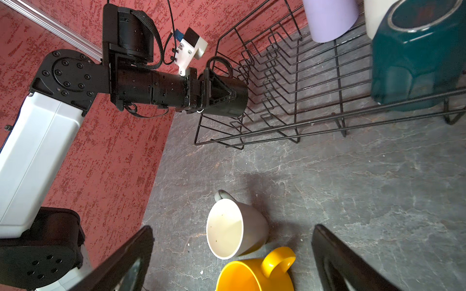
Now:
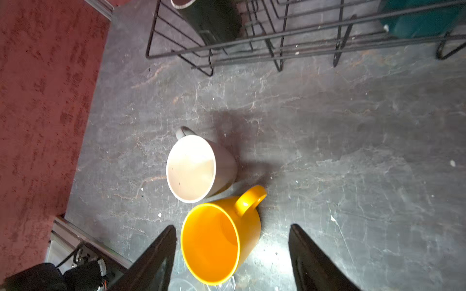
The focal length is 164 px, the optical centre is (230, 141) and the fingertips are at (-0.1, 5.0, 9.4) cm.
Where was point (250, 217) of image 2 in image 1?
[279, 280]
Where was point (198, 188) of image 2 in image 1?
[231, 246]
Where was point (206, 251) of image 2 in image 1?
out of view
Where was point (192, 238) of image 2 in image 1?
out of view
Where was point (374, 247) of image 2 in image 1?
out of view
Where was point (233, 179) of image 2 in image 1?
[264, 239]
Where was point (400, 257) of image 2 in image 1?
out of view
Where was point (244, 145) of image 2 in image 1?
[273, 205]
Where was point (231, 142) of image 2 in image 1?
[262, 203]
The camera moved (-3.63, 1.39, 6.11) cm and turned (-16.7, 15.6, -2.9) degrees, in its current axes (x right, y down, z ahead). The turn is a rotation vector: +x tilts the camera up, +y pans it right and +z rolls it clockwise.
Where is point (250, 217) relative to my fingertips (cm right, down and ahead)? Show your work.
Match in image 1: (279, 280)
Lens distortion: small
Without the rotation = (279, 280) rotated by (16.7, -15.6, 2.9) degrees = (224, 210)
Parallax in x = 224 - 250 = -26 px
Pixels from centre = 224 - 230 = -6 px
Depth = (focal length * move right - pixels from centre * move ahead) / parallax = (164 * (-3.63) - (-6) * 6.11) / (-26) = (-595.32 - (-36.66)) / (-26) = -558.66 / (-26) = 21.5 cm
Right of the camera ≈ 2.7 cm
Down from the camera ≈ 9.3 cm
From the fingertips = (right, down, depth) - fingertips = (2.7, 9.3, 21.5) - (-0.1, 5.0, 9.4) = (2.8, 4.3, 12.1) cm
Between the fingers? no
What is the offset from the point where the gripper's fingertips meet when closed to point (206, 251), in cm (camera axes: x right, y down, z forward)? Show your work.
Match in image 1: out of view, so can't triangulate
Depth ≈ 22.4 cm
Right of the camera ≈ -3.3 cm
Down from the camera ≈ 14.1 cm
From the fingertips = (right, down, depth) - fingertips = (-3.3, 14.1, 22.4) - (-0.1, 5.0, 9.4) = (-3.2, 9.1, 13.0) cm
Between the fingers? no
